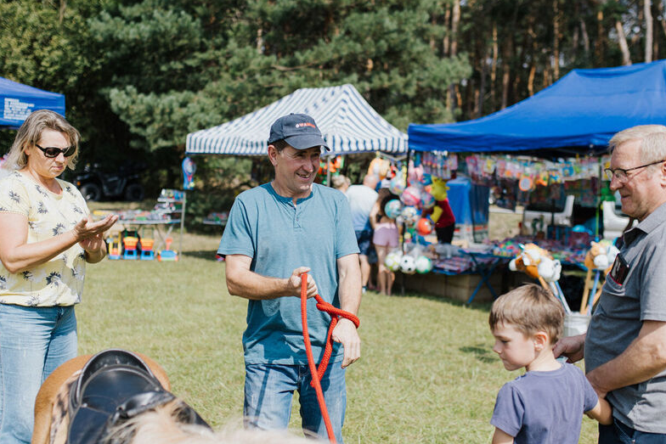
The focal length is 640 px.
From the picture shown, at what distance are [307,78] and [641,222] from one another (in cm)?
1435

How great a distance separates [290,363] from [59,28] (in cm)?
2161

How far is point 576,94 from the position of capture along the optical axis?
819 centimetres

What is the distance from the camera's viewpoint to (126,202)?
21.4m

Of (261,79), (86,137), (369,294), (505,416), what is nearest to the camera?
(505,416)

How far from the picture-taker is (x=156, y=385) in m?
1.80

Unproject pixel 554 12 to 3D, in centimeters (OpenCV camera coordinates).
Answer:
(946, -899, 2767)

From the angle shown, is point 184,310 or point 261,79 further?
point 261,79

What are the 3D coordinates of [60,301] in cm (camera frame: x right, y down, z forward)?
(-110, 32, 254)

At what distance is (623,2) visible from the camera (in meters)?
24.7

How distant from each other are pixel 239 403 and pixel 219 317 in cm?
271

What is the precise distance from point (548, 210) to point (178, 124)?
29.8ft

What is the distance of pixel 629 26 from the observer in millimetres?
27513

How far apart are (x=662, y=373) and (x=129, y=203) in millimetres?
20651

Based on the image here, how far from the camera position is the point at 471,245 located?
31.8 feet

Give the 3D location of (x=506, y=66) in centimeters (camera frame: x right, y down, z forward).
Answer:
(752, -675, 2799)

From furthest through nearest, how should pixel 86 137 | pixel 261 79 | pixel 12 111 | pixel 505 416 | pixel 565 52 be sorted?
pixel 565 52
pixel 86 137
pixel 261 79
pixel 12 111
pixel 505 416

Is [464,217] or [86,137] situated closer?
[464,217]

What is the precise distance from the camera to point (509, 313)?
6.04ft

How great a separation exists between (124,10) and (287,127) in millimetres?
16550

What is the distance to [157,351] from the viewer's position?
5.50 meters

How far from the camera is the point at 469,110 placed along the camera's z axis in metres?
31.0
